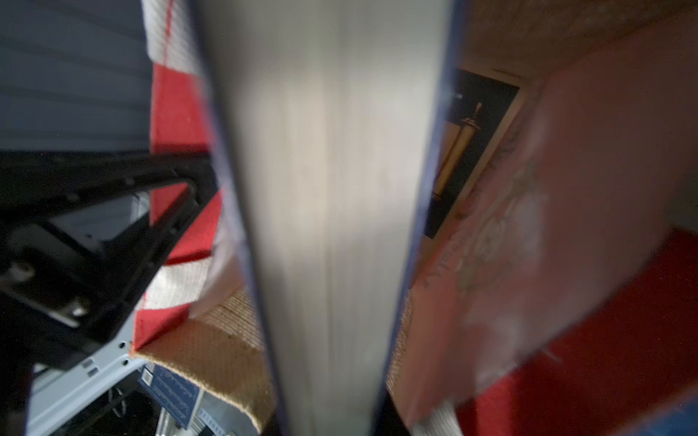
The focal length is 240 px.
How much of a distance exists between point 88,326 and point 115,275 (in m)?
0.018

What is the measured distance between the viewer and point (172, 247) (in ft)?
0.350

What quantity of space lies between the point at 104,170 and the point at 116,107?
0.438m

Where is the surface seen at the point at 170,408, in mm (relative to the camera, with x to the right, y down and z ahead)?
(-424, 458, 618)

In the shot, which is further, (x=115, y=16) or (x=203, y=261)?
(x=115, y=16)

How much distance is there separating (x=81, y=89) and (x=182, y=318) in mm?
407

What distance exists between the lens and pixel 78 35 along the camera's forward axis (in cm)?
31.8

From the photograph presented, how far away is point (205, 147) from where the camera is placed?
11.0cm

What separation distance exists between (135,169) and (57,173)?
0.063ft

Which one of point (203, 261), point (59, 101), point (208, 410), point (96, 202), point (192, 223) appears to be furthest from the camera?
point (208, 410)

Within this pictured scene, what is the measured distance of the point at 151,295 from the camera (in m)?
0.120

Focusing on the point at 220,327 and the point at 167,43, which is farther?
the point at 220,327

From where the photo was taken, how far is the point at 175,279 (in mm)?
125

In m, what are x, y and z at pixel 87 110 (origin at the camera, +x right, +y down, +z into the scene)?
(-0.374, -0.144, 0.364)

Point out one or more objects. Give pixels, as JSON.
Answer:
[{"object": "glossy dark navy paperback", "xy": [332, 189]}]

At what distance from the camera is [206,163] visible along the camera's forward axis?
0.347 feet

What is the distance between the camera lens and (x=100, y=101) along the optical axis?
37.2cm

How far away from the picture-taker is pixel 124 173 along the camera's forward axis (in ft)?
0.288
